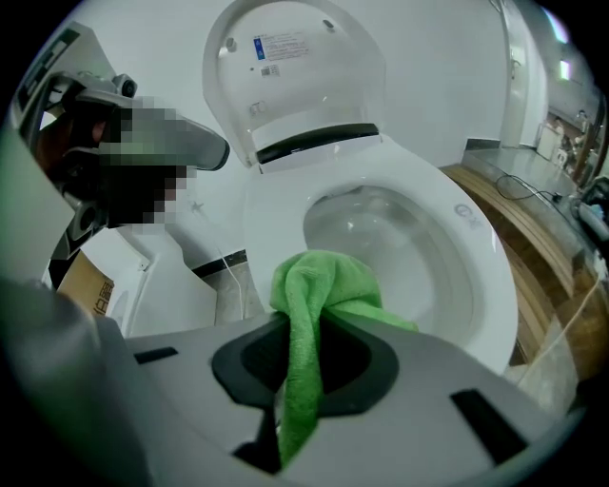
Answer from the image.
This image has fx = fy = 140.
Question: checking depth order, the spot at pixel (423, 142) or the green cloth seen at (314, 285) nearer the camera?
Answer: green cloth seen at (314, 285)

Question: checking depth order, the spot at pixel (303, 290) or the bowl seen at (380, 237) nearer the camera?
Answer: spot at pixel (303, 290)

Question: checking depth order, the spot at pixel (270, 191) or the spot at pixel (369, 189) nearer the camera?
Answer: spot at pixel (270, 191)

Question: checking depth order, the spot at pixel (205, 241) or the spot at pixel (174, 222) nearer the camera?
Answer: spot at pixel (174, 222)

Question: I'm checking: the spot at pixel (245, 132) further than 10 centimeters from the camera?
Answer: yes

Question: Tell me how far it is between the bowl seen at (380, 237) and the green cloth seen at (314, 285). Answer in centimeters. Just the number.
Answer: 33.5

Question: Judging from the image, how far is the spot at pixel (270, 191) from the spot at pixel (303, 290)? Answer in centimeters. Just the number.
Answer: 22.4

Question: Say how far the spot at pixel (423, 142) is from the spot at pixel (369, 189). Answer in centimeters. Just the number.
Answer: 56.5

